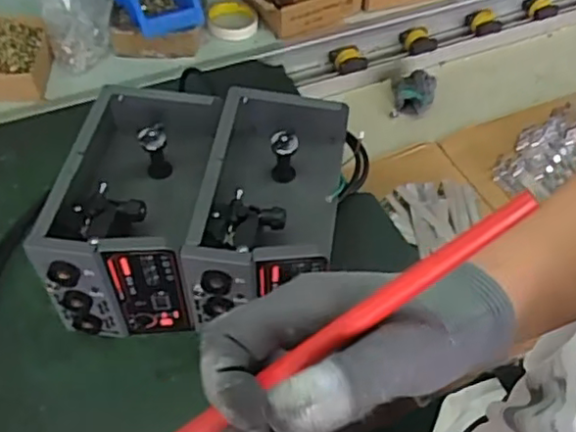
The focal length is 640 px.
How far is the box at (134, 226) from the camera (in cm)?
75.5
